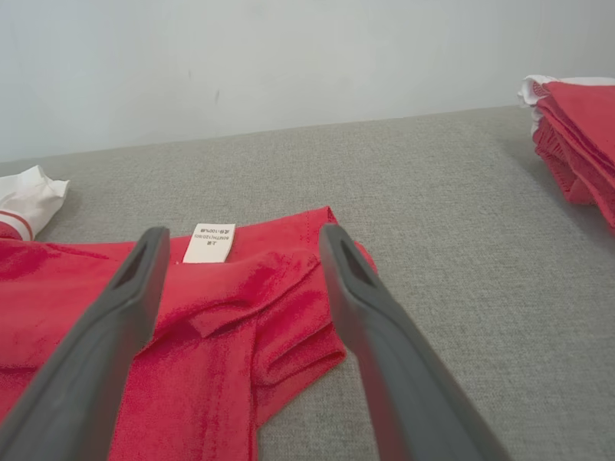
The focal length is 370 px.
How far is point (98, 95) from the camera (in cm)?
54.7
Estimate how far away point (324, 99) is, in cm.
52.2
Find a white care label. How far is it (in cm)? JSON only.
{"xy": [210, 245], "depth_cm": 22.3}
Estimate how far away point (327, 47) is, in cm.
48.4
